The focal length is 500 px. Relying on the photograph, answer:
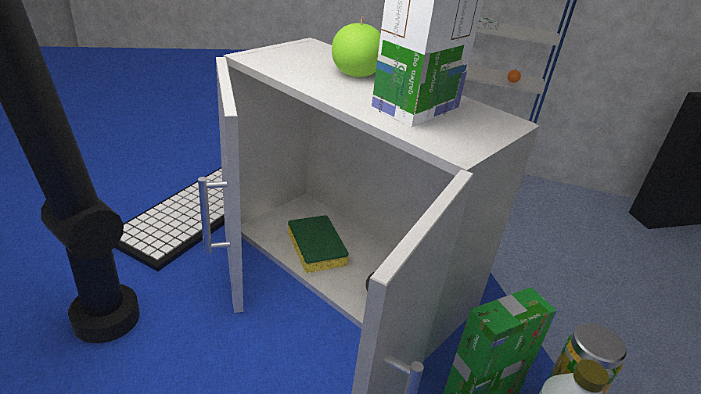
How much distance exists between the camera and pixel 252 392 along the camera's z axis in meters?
0.635

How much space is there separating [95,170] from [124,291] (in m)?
0.416

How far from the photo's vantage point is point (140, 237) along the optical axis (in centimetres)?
83.7

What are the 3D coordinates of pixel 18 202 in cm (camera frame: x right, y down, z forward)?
(-60.6, 1.1, 90.9)

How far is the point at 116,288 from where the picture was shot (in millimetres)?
668

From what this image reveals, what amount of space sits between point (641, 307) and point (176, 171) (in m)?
2.044

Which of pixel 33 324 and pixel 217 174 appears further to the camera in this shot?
pixel 217 174

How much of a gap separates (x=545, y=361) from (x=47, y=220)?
68.9 centimetres

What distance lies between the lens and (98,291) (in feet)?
2.117

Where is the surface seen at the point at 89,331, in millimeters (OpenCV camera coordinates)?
(-343, 178, 656)

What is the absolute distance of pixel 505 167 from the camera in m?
0.597

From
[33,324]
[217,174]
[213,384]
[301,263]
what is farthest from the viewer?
[217,174]

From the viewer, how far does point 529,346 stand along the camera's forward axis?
1.859 ft

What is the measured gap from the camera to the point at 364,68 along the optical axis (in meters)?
0.674

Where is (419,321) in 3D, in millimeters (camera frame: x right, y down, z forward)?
(74, 134, 535)

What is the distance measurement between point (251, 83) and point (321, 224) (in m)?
0.269

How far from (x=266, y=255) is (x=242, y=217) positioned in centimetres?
9.1

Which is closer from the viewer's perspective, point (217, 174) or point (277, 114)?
point (277, 114)

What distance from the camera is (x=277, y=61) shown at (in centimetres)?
72.9

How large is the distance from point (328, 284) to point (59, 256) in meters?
0.437

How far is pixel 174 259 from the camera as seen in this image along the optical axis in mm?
819

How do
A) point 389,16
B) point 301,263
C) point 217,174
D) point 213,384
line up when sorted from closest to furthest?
point 389,16 → point 213,384 → point 301,263 → point 217,174
